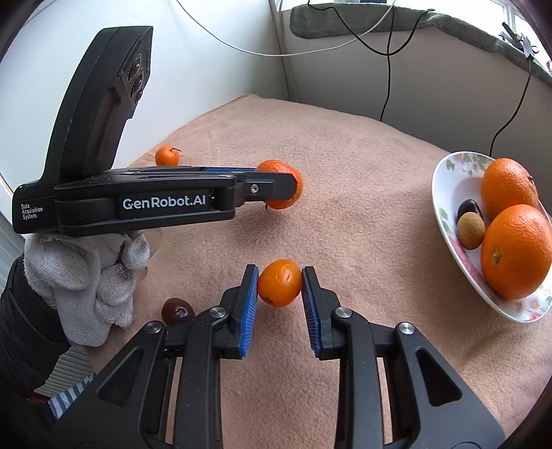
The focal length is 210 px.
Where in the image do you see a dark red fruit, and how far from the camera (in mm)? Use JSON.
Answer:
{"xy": [177, 311], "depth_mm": 122}

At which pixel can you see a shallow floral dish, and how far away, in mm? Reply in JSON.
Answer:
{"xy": [448, 172], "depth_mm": 144}

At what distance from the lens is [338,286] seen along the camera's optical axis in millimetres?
135

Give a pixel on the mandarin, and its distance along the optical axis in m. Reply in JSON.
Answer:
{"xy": [279, 166], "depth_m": 0.154}

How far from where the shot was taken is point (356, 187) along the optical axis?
18.5 cm

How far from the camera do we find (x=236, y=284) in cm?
14.8

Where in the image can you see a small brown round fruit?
[470,230]

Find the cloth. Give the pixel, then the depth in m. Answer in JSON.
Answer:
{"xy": [362, 172], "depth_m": 0.199}

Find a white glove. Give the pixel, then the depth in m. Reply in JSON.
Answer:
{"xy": [100, 276], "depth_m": 0.092}

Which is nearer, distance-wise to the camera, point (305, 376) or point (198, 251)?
point (305, 376)

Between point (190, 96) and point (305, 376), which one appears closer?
point (305, 376)

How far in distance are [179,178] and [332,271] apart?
0.379 ft

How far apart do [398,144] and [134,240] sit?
0.905 feet

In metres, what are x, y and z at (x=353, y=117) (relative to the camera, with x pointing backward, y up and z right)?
(-0.267, 0.144, 0.109)

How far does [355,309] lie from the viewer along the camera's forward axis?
123 millimetres

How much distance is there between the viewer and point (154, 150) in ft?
1.029

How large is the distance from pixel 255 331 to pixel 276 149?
199 millimetres

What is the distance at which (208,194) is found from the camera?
0.081 meters

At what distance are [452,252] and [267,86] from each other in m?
0.497

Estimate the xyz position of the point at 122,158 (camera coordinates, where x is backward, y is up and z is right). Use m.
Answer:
(-0.280, 0.101, -0.263)

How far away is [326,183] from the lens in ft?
0.647

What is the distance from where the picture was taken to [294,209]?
18.4cm
